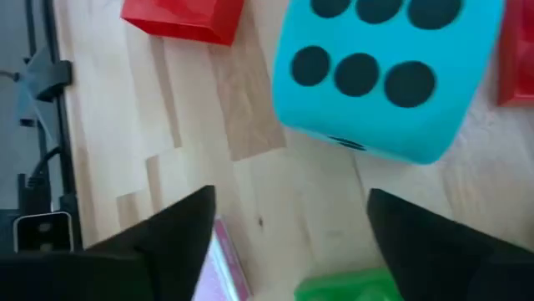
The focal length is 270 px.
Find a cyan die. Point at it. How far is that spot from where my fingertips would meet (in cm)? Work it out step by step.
Where the fingertips would meet: at (293, 198), depth ≈ 10.9 cm
Cyan die: at (380, 63), depth ≈ 10.0 cm
Ahead = object depth - fingertip depth = 10.0 - 10.9 = -0.9 cm
Right of the fingertips ≈ 3.2 cm
Down from the fingertips ≈ -5.1 cm
Total distance = √(ahead² + right² + down²) = √((-0.9)² + 3.2² + (-5.1)²) = 6.1 cm
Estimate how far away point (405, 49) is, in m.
0.097
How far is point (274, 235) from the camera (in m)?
0.196
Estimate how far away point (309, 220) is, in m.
0.187
